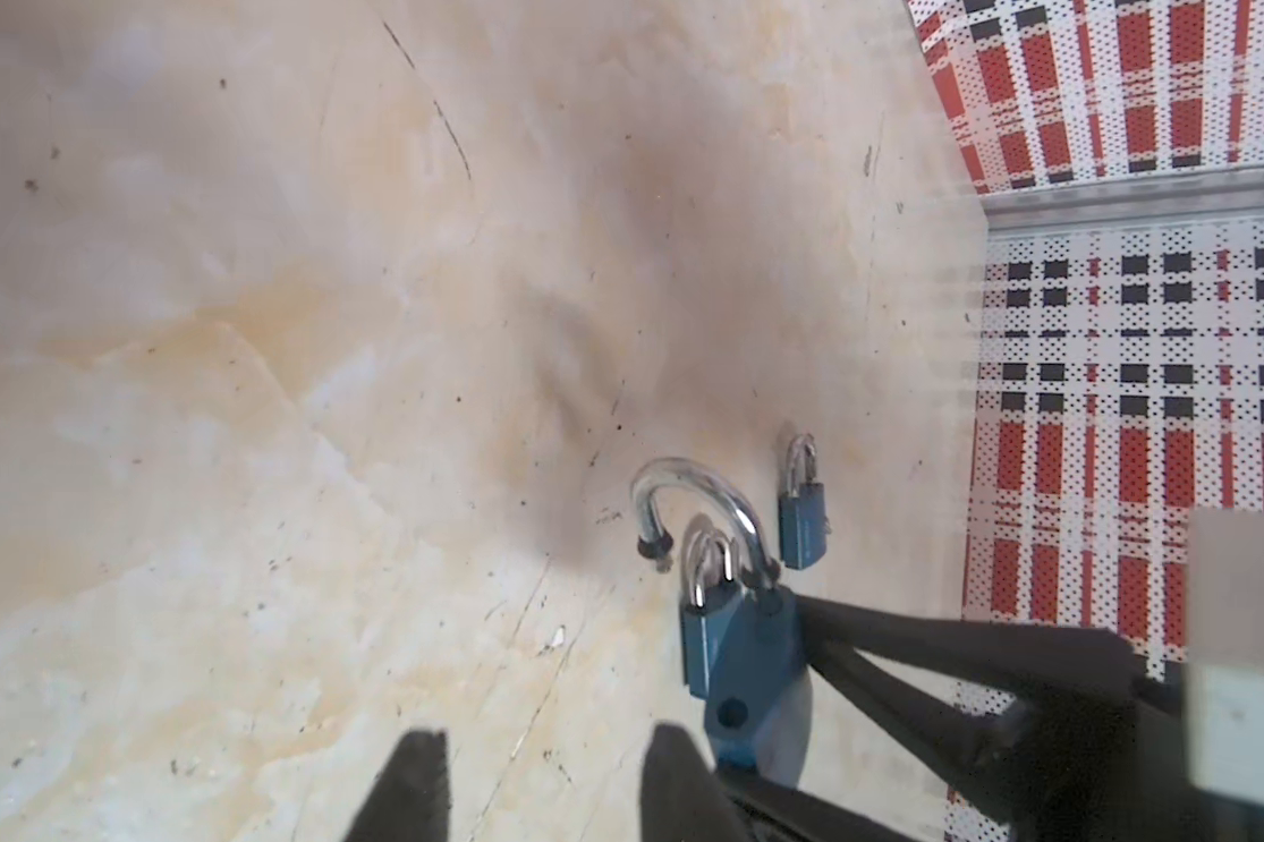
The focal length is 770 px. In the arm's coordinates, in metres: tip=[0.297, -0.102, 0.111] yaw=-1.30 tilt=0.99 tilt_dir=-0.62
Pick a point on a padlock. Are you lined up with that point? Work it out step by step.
Padlock: at (803, 513)
Spot straight below the gripper: (156, 630)
Error right in the image ~ 0.321 m
Error up in the image ~ -0.008 m, after correcting for the viewing angle (in raw pixels, the point is above the landing spot)
Image right, in the arm's axes = (cos(yaw), sin(yaw)) = (cos(-1.30), sin(-1.30)) = (0.267, -0.964)
Image up, in the arm's axes = (-sin(yaw), cos(yaw)) = (0.964, 0.267)
Move = error right * image right + error up * image up = 0.321 * (0.267, -0.964) + (-0.008) * (0.964, 0.267) = (0.078, -0.312) m
Target = tip + move = (0.297, -0.102) + (0.078, -0.312) = (0.375, -0.414) m
Distance to move = sqrt(0.078**2 + (-0.312)**2) = 0.322 m
Lined up (within 0.02 m)? 0.322 >= 0.02, so no
